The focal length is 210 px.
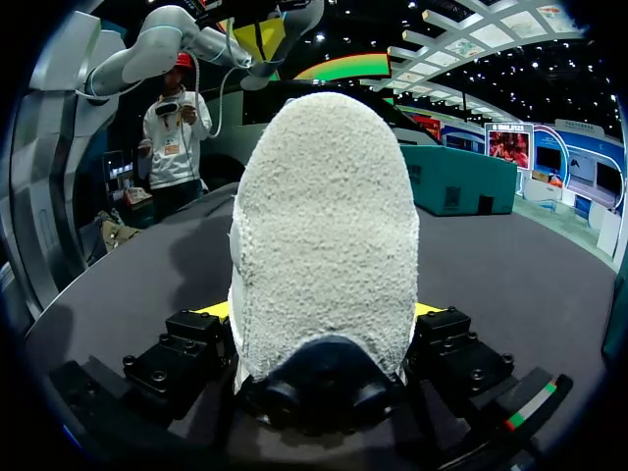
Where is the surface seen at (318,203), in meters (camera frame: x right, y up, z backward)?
(0.000, 0.007, -0.063)

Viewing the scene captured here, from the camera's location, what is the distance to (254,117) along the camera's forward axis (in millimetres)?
2277

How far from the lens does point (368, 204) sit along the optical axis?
64 mm

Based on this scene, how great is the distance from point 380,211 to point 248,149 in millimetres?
2663

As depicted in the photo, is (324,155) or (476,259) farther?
(476,259)

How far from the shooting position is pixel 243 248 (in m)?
0.06

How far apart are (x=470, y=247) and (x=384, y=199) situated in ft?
0.84

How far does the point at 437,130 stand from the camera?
4.41m

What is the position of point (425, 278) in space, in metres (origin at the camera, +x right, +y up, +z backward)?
(0.106, -0.052, -0.182)

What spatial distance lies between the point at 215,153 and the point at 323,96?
2789 mm

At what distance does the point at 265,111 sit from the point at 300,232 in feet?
8.86

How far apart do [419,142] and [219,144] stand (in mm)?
2661

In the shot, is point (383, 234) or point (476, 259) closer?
point (383, 234)

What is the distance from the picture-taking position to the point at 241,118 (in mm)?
2257

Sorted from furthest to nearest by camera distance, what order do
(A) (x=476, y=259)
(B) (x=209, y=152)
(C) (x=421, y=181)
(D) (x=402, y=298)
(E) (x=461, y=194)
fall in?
(B) (x=209, y=152) → (C) (x=421, y=181) → (E) (x=461, y=194) → (A) (x=476, y=259) → (D) (x=402, y=298)

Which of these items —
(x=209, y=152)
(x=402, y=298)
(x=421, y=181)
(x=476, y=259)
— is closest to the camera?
(x=402, y=298)

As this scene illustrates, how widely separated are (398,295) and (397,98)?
6362 millimetres

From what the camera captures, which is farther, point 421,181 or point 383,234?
point 421,181

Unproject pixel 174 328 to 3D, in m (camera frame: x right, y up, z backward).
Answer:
(-0.058, -0.041, -0.062)

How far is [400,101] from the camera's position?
4803 millimetres

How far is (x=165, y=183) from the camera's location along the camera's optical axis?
3.517ft

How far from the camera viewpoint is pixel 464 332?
0.207 ft

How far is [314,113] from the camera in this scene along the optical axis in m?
0.06
